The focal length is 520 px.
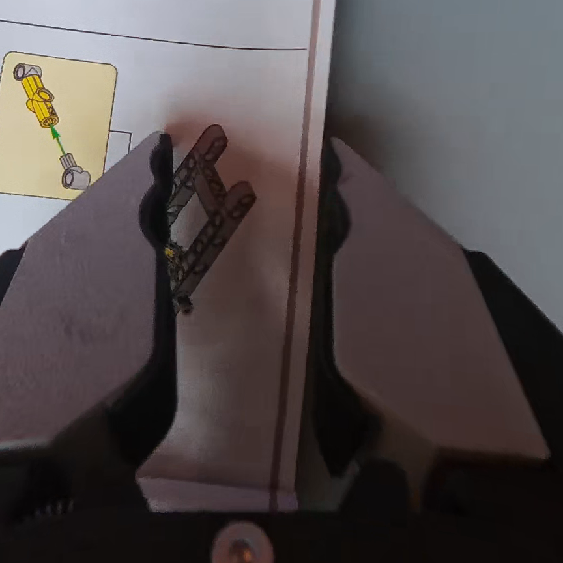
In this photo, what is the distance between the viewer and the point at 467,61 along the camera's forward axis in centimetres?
16.7

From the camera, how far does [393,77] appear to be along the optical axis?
163 millimetres

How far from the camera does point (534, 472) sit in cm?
6.8

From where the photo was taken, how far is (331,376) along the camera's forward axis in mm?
76

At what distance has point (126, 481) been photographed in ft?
0.207
